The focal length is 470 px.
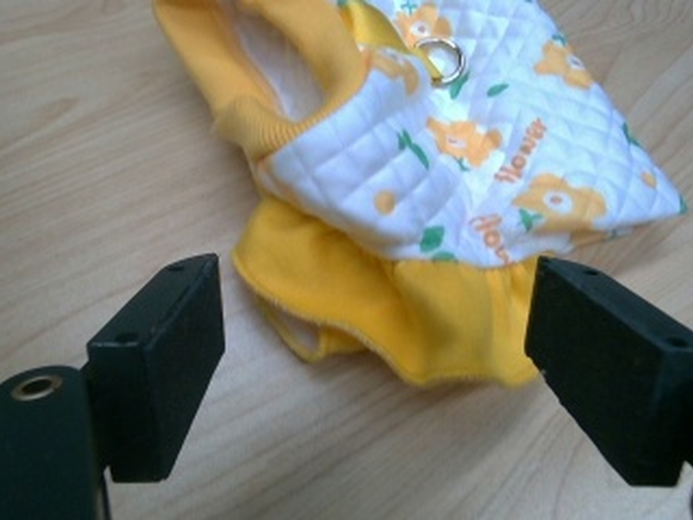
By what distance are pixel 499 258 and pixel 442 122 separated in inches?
2.59

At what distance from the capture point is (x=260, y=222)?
0.146 metres

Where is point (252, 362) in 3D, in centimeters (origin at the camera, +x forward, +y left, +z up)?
(14.1, 2.9, -3.1)

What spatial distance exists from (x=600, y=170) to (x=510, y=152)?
3.0 cm

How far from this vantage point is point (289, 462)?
0.128 m

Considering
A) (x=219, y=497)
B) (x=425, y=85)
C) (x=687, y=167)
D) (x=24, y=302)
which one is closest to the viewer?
(x=219, y=497)

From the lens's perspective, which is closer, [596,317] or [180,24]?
[596,317]

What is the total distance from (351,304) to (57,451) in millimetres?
92

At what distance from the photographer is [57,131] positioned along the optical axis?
0.598 feet

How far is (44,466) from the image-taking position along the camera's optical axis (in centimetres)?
4.9

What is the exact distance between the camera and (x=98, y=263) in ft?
0.504

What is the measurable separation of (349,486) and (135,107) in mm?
167

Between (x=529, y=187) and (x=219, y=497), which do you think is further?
(x=529, y=187)

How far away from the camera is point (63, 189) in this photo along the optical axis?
16.8 centimetres

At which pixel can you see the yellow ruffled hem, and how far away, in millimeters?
[393, 310], 137 millimeters

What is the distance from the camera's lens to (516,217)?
145 millimetres

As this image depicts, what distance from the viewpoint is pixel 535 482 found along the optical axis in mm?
132

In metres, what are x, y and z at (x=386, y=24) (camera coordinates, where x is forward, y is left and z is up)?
(0.176, -0.015, 0.088)
